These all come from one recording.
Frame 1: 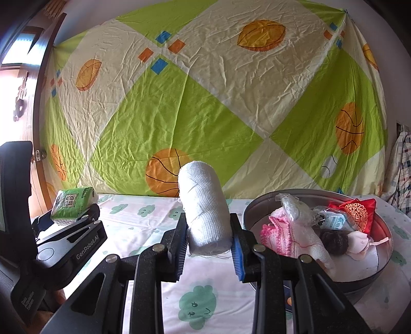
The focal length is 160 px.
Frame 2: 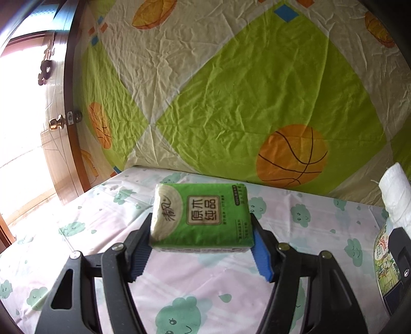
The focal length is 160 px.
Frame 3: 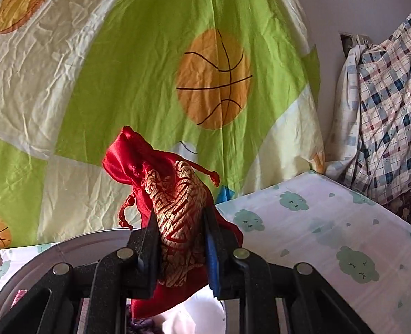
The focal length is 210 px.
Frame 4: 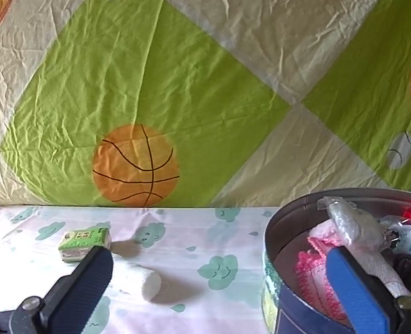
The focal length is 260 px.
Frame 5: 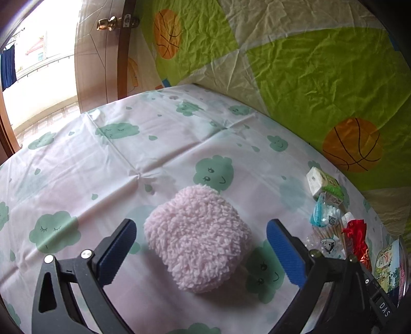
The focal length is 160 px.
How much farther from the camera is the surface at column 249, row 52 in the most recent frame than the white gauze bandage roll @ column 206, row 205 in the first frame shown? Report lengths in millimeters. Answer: 138 mm
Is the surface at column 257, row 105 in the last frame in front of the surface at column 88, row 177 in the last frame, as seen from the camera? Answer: Nope
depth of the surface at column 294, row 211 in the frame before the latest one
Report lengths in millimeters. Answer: 287 mm
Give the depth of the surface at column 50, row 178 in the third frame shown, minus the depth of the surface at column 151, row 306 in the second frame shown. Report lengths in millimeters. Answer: 171 mm
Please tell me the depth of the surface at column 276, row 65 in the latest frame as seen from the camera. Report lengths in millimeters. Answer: 229 mm
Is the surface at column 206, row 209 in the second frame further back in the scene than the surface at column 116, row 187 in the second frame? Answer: Nope
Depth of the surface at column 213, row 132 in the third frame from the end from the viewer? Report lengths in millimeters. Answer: 354 mm
